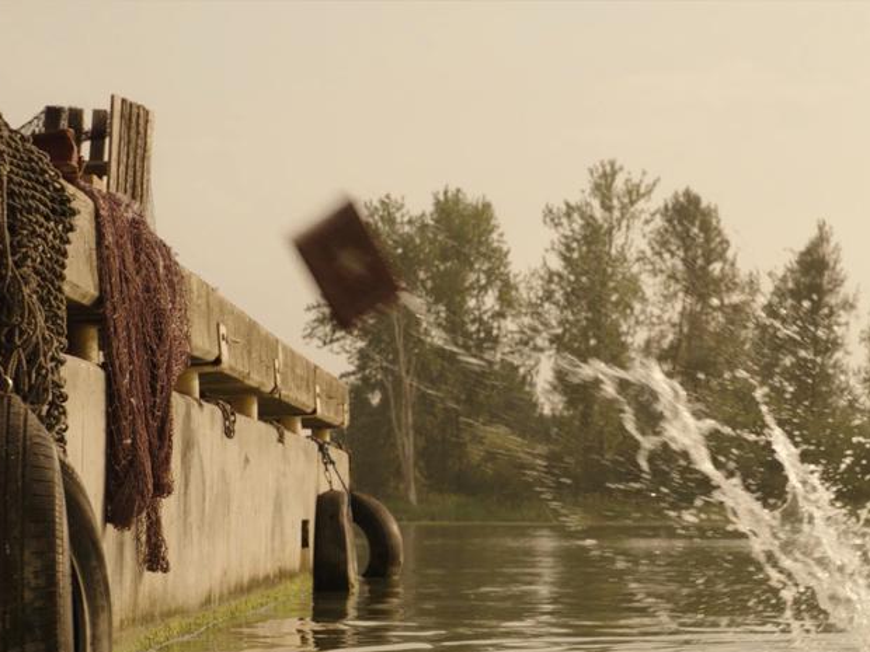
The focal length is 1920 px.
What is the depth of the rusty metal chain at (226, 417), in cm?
1461.7
